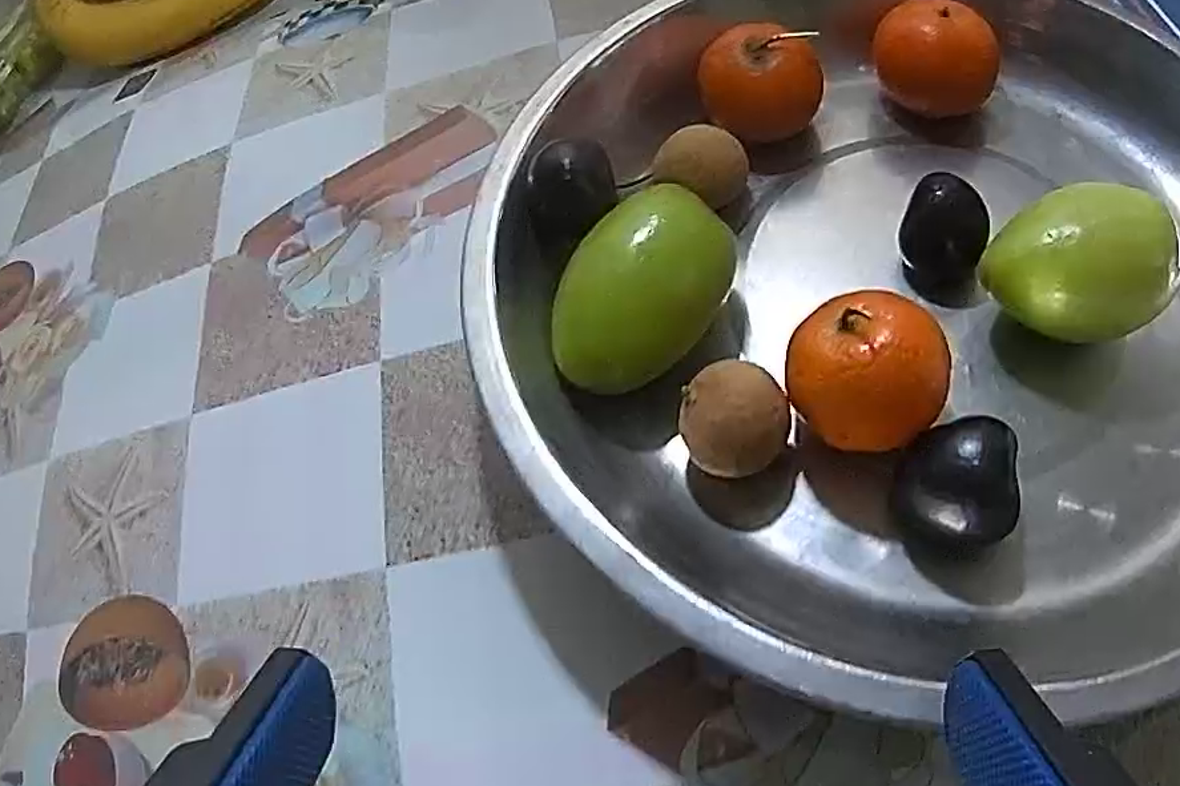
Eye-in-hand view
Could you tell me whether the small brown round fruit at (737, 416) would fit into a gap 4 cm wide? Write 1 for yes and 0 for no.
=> 1
